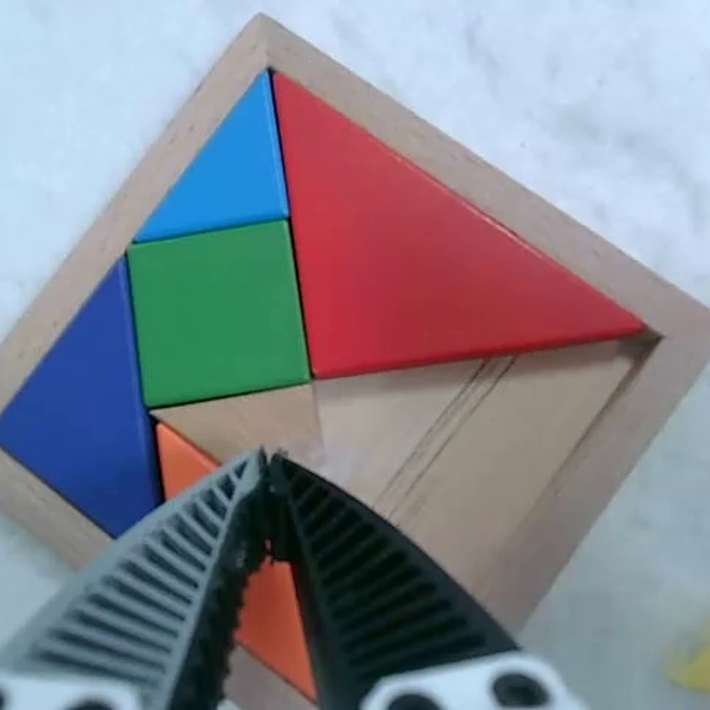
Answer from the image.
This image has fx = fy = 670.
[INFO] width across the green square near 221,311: 3 cm.
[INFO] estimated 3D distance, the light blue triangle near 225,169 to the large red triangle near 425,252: 5 cm.
